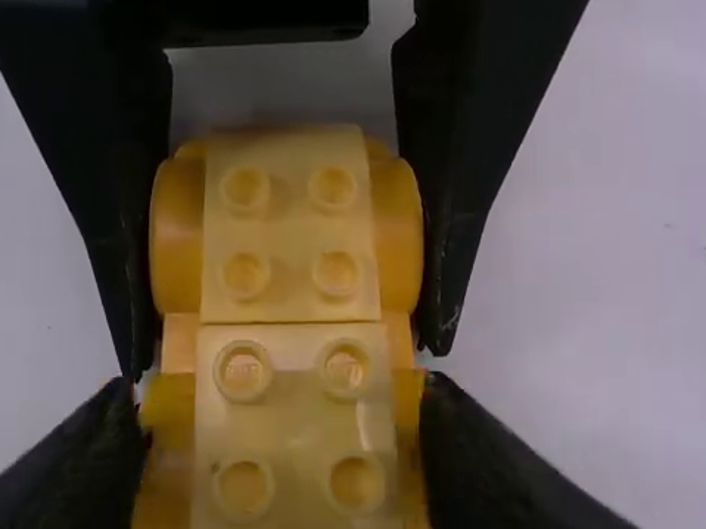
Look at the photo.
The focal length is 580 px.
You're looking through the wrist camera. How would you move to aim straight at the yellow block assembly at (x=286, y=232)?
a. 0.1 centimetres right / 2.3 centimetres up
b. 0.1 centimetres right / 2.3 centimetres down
a
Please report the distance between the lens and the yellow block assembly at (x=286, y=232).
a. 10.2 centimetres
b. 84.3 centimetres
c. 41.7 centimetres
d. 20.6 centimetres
a
